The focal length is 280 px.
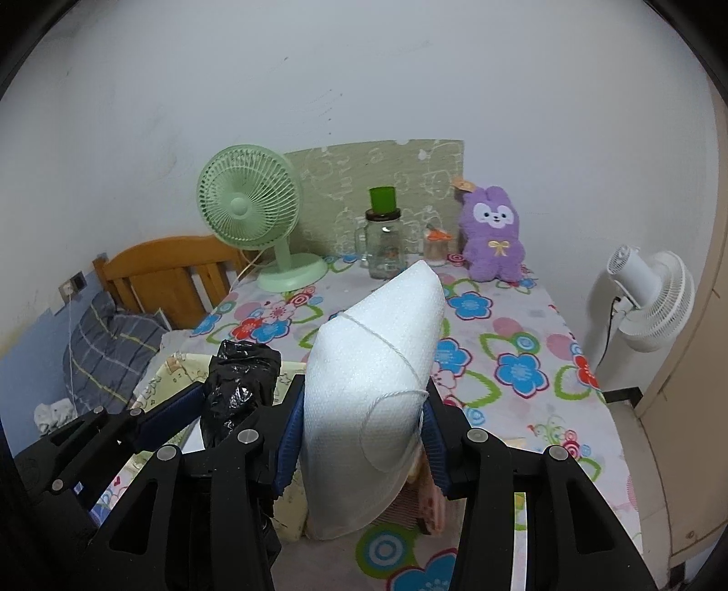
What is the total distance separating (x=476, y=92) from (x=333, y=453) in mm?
692

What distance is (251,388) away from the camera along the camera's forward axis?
0.417 feet

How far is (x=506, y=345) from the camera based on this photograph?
38.1 cm

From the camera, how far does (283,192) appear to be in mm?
451

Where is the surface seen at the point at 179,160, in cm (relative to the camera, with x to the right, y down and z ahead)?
(-54.2, -45.1, 61.6)

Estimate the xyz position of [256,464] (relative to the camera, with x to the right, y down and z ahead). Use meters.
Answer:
(-0.031, 0.044, 0.069)

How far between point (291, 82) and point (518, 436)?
794 mm

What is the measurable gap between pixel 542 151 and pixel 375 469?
0.720m

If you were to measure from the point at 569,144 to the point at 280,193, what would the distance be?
678 mm

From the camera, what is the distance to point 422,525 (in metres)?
0.191

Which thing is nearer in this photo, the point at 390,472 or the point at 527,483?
the point at 527,483

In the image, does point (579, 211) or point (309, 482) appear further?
point (579, 211)

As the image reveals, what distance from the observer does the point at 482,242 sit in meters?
0.520

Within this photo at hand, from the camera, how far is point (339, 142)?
566mm

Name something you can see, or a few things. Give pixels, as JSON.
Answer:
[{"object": "white standing fan", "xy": [650, 296]}]

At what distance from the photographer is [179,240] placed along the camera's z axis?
73.5 centimetres

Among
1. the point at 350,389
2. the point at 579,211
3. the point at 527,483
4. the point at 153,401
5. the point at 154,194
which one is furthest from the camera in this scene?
the point at 154,194

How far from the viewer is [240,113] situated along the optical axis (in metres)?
0.534
